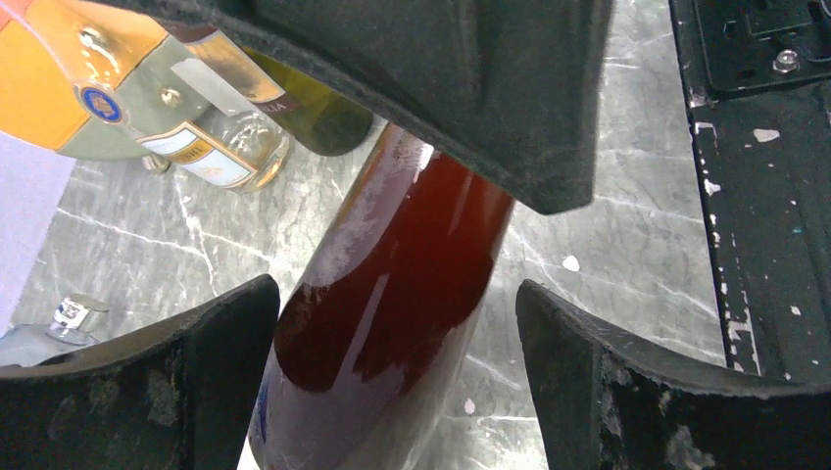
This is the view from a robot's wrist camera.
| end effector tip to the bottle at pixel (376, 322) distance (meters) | 0.034 |
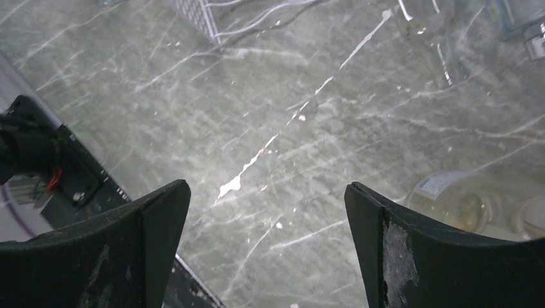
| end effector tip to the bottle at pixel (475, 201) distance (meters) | 0.292 |
